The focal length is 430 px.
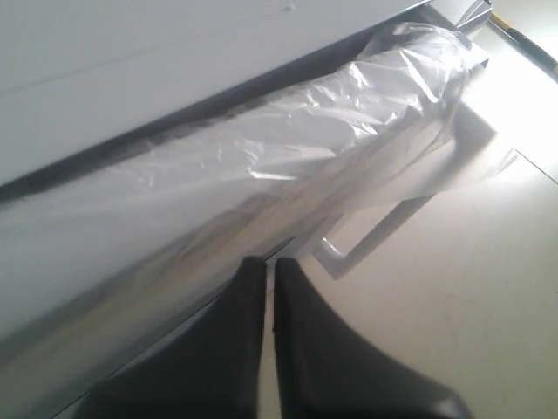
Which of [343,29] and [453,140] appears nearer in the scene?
[343,29]

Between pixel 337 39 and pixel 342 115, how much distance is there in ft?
0.174

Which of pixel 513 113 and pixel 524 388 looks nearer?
pixel 524 388

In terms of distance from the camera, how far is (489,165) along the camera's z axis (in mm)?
644

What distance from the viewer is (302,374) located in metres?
0.064

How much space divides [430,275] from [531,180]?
29.7 cm

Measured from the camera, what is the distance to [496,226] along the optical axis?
0.567 m

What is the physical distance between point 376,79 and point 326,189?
0.189 ft

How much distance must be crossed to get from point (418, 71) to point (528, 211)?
49.7cm

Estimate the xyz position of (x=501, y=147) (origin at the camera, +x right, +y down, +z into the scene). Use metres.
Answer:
(0.355, -0.068, 0.685)

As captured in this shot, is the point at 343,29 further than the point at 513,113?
No

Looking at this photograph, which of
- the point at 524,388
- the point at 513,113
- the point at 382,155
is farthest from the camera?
the point at 513,113

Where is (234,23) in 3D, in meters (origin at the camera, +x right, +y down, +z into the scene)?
(-0.018, -0.071, 0.182)

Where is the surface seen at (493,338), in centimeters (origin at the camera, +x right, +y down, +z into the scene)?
(22.7, 15.6, 45.7)

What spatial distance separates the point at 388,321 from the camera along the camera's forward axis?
1.406ft

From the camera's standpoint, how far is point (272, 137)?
0.146m

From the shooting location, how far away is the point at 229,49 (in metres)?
0.170

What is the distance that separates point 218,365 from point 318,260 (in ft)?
1.270

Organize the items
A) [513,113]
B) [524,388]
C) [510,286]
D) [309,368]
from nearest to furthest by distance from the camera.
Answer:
[309,368] < [524,388] < [510,286] < [513,113]

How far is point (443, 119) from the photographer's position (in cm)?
22.4

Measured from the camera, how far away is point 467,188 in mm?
597

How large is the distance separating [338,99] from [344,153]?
0.027m

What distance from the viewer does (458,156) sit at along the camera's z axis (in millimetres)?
266
